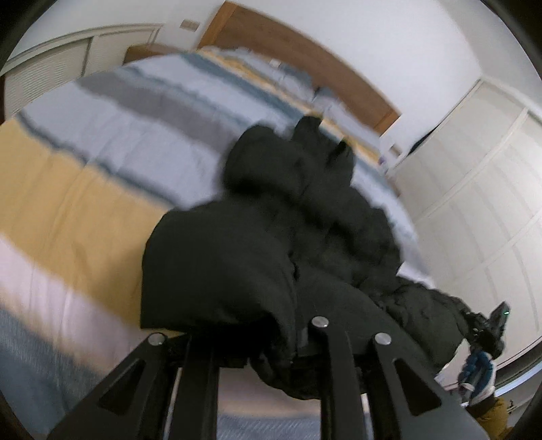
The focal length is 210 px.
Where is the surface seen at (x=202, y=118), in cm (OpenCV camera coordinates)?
(-17.5, -29.1, 47.8)

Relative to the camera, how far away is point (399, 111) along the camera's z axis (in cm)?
147.2

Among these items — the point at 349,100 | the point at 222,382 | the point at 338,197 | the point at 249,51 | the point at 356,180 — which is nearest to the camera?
the point at 222,382

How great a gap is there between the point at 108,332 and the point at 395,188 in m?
2.260

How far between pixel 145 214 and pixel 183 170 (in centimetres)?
12.2

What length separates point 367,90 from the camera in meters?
1.390

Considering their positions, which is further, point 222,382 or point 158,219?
point 158,219

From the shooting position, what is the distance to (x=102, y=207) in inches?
8.56

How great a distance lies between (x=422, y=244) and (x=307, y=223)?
5.605ft

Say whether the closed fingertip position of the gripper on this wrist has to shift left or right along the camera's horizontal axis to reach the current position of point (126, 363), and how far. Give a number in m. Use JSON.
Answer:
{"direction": "left", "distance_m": 0.052}

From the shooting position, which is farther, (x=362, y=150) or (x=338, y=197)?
(x=362, y=150)

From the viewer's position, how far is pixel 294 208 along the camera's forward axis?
1.125 feet

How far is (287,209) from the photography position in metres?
0.340

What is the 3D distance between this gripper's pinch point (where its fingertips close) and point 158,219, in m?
0.207

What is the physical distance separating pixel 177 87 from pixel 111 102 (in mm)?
252

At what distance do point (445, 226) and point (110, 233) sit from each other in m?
2.035

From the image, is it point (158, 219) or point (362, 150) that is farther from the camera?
point (362, 150)

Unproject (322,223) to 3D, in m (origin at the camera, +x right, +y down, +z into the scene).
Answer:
(0.095, -0.007, 0.355)

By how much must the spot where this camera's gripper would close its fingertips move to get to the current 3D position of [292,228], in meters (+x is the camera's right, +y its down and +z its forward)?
(0.038, -0.033, 0.206)

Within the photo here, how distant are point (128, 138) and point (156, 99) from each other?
0.207 meters

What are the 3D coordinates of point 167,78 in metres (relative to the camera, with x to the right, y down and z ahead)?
(-0.340, -0.504, 0.505)

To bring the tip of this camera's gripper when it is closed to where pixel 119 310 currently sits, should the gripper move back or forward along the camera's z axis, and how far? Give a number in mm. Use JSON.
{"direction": "forward", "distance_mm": 40}

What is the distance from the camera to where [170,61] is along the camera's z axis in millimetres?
585

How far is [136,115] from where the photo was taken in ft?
1.128

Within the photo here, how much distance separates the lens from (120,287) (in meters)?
0.185

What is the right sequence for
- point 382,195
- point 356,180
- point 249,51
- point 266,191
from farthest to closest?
point 249,51 → point 382,195 → point 356,180 → point 266,191

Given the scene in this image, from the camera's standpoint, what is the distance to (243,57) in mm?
1083
